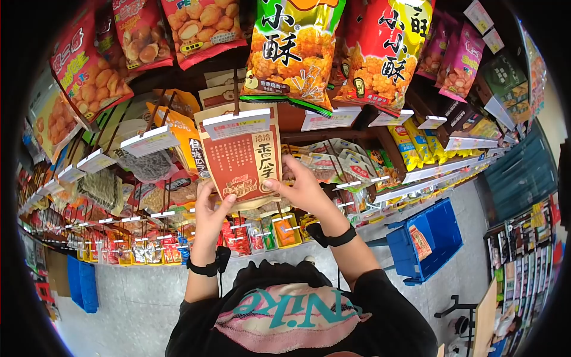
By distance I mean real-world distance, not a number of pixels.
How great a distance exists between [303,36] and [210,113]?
190 mm

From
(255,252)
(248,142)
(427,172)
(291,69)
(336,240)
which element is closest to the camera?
(291,69)

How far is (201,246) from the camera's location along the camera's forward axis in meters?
0.322

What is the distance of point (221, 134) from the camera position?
0.709 ft

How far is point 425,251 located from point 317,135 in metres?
0.952

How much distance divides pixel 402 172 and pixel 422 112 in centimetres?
24.0

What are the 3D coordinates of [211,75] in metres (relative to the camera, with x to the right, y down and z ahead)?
(-0.167, -0.221, 0.294)

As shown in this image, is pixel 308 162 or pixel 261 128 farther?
pixel 308 162

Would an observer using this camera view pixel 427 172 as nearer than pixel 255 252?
Yes

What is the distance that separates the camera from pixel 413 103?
32.7 cm

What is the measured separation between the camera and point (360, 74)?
157 mm

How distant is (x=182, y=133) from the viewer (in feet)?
0.926

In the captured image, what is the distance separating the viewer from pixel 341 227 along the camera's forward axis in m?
0.354

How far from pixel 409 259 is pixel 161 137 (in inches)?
47.36

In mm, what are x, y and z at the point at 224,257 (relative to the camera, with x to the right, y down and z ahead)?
(-167, 176, 390)

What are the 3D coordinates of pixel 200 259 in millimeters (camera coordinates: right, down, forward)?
(-195, 155, 322)

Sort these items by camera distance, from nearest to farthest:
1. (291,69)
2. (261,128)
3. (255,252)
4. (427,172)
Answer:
(291,69) < (261,128) < (427,172) < (255,252)

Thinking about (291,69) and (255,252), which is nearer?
(291,69)

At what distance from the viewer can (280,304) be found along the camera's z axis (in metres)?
0.269

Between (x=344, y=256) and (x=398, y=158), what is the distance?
36.9 cm

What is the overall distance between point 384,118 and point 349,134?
0.394 m

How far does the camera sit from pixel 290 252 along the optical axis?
1409mm

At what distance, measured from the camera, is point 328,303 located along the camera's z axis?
0.267 m
